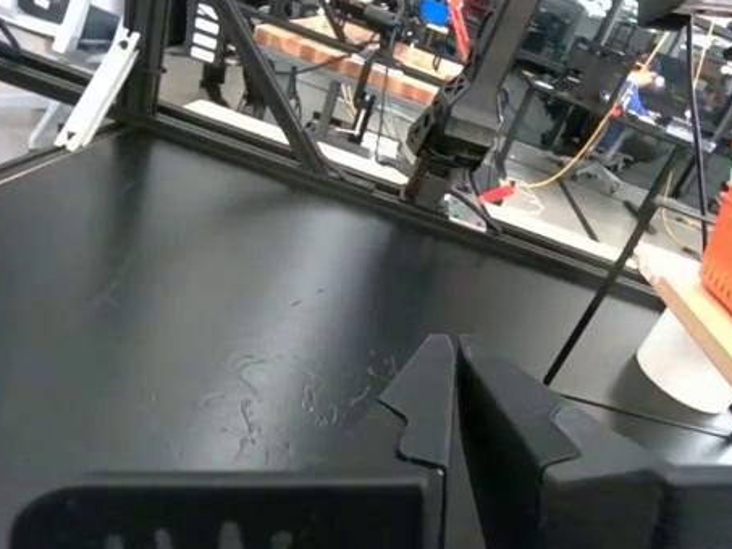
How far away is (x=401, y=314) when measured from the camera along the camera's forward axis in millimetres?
450

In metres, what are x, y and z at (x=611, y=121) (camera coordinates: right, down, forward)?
(1.614, -1.005, 3.347)

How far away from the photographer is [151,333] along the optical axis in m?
0.351

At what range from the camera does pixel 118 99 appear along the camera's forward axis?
1.943 feet

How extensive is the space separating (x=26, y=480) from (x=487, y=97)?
50.2 cm

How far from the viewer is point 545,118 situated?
3458mm

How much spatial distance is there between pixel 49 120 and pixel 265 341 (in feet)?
7.453

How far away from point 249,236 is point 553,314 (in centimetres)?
30.6

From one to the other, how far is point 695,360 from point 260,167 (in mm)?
484

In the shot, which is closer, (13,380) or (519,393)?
(519,393)

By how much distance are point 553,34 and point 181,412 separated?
150.15 inches

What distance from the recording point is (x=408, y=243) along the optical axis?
0.568 meters

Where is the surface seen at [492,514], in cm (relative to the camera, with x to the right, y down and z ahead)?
(1.9, 3.7, 8.0)

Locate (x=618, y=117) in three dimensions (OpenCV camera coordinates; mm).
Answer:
(1613, -1010, 3255)

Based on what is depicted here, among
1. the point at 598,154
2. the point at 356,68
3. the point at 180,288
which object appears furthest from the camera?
the point at 598,154

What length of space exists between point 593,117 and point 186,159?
3.377 meters

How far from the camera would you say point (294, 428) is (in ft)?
1.038

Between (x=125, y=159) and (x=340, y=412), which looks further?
(x=125, y=159)

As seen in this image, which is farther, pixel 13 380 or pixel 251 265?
pixel 251 265

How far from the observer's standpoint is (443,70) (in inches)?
57.25

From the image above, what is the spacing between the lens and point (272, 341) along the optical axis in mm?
377

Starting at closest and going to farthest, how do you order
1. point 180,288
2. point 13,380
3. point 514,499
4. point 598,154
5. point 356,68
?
point 514,499
point 13,380
point 180,288
point 356,68
point 598,154

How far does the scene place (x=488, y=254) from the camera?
23.83 inches
